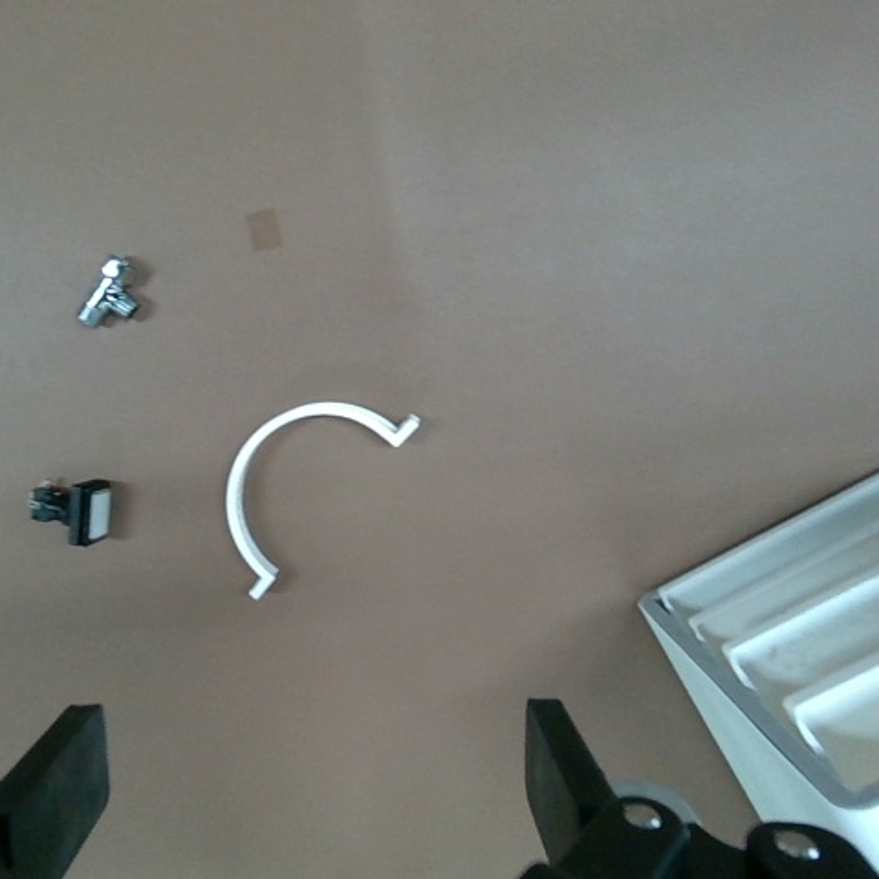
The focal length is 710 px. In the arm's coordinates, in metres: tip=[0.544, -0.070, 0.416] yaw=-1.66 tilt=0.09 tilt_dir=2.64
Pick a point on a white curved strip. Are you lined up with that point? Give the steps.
White curved strip: at (392, 434)
Spot straight below the gripper: (370, 438)
Error right in the picture ≈ 0.018 m
Error up in the picture ≈ 0.005 m
Picture right, in the arm's axes = (cos(yaw), sin(yaw)) = (cos(-1.66), sin(-1.66)) = (-0.089, -0.996)
Picture up, in the arm's axes = (-sin(yaw), cos(yaw)) = (0.996, -0.089)
Move = error right × picture right + error up × picture up = 0.018 × (-0.089, -0.996) + 0.005 × (0.996, -0.089) = (0.003, -0.018) m
Target = tip + move = (0.544, -0.070) + (0.003, -0.018) = (0.547, -0.088) m
Length of the move = √(0.003² + (-0.018)²) = 0.018 m
Lined up (within 0.02 m)? 0.018 < 0.02, so yes
